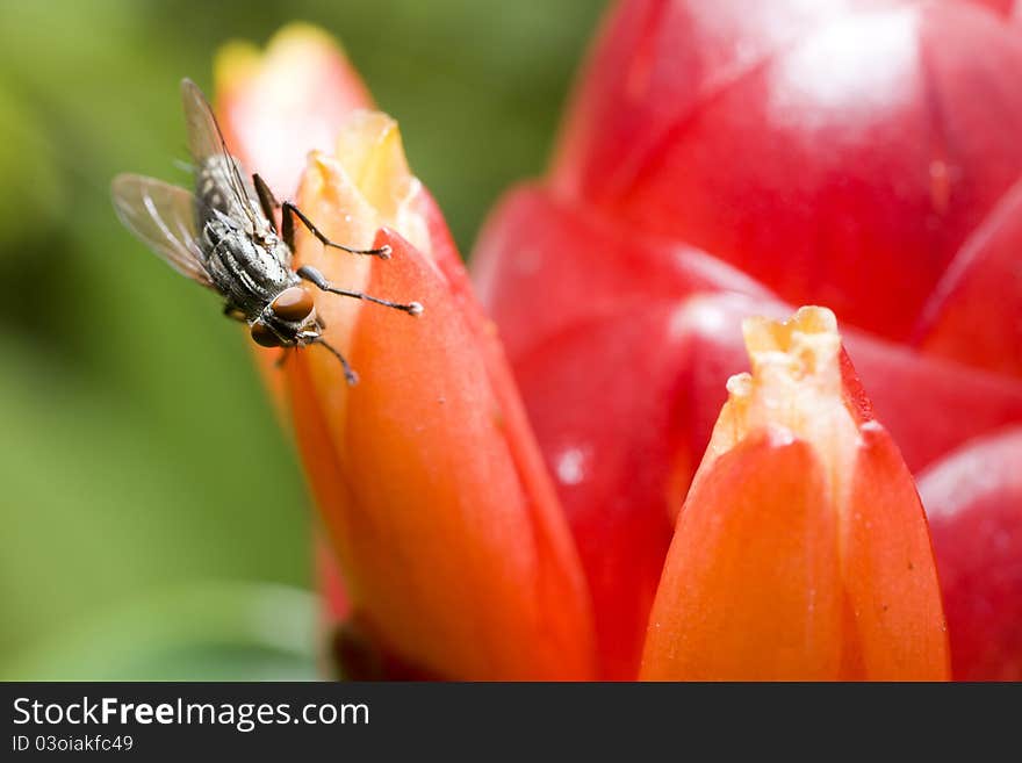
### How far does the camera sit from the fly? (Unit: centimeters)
Along the camera's viewing axis, the fly is 7.4 centimeters out.

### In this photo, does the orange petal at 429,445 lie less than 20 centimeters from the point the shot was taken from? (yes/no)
yes

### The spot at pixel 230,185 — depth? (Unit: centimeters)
The estimated depth of the spot at pixel 230,185 from the camera is 7.5 centimeters.

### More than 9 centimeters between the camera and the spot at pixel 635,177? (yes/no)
no

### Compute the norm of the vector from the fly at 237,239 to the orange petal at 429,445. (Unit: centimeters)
The Euclidean distance from the fly at 237,239 to the orange petal at 429,445 measures 1.5 centimeters.

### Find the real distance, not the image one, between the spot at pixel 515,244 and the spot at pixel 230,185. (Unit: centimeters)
The segment joining the spot at pixel 515,244 and the spot at pixel 230,185 has a length of 1.0 centimeters.

